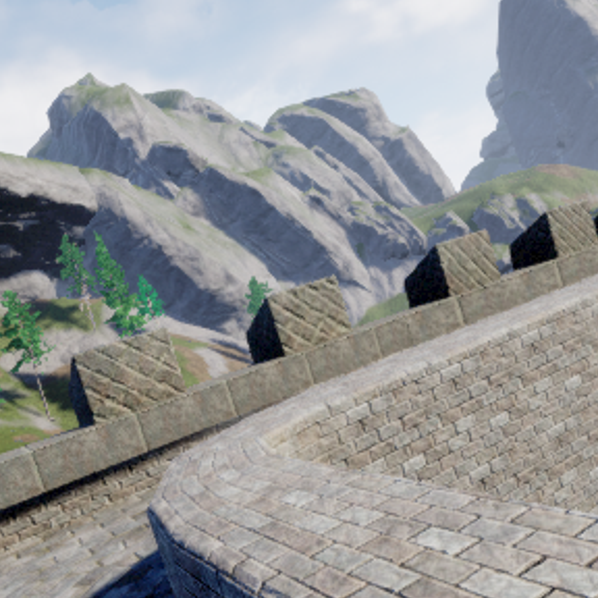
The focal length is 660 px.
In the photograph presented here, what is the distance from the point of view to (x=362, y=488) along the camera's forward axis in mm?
3136

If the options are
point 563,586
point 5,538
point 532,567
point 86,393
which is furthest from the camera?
point 86,393

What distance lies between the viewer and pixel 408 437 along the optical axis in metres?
5.94

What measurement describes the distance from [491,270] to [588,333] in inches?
209

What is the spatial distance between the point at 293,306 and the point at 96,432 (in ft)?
11.8

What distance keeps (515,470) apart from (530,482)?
9.5 inches

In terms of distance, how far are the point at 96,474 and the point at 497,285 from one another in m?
7.62

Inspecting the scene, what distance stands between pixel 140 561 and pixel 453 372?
3.44 m

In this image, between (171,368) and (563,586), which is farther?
(171,368)

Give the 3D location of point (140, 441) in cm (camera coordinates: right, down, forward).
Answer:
(-210, 192, 878)

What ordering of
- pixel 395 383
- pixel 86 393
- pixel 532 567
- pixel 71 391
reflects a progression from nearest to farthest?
pixel 532 567 < pixel 395 383 < pixel 86 393 < pixel 71 391

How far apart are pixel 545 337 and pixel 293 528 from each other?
4828 millimetres

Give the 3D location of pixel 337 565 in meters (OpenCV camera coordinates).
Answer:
(0.14, 0.99, 2.38)

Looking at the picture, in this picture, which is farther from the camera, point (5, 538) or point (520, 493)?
point (5, 538)

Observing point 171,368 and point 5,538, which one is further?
point 171,368

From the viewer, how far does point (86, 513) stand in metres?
8.45

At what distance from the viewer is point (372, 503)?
9.51ft

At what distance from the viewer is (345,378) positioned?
6565mm

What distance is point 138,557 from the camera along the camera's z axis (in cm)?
634

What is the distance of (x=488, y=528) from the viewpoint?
2303mm

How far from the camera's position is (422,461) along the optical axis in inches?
235

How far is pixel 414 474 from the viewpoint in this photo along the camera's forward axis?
5.91 metres

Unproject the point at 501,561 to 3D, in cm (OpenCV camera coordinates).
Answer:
(64, 84, 204)
